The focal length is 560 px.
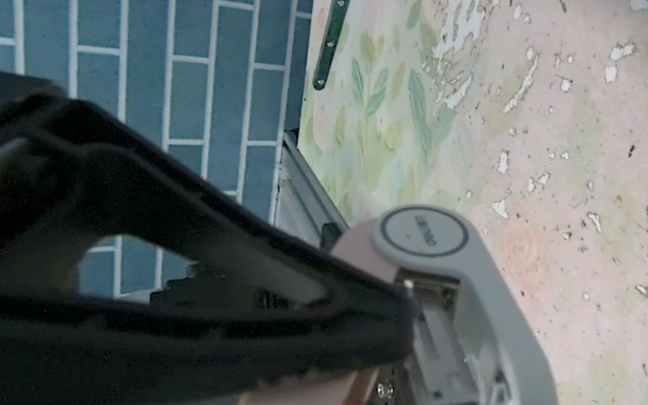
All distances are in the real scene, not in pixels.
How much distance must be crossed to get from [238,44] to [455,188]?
0.429 metres

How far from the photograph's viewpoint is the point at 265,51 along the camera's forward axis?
0.717 meters

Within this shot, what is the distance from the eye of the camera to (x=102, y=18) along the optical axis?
666 millimetres

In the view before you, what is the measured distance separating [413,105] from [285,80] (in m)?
0.355

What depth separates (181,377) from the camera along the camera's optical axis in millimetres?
93

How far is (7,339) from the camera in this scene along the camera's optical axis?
0.276ft

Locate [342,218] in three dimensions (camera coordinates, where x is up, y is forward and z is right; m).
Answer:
(-0.015, 0.563, 0.022)

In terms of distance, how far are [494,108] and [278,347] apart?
24.3cm

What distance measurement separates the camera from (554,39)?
0.253 m

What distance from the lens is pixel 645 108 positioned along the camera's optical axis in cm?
19.9

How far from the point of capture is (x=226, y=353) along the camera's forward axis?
9.4cm

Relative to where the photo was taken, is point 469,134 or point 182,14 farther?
point 182,14

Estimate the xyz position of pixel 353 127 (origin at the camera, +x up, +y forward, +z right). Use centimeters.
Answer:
(6.3, 52.7, 3.0)

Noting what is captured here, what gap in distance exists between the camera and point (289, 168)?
0.736 m

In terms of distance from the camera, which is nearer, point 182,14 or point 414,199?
point 414,199

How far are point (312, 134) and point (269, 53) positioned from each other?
0.415ft

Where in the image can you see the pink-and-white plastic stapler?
[485,309]
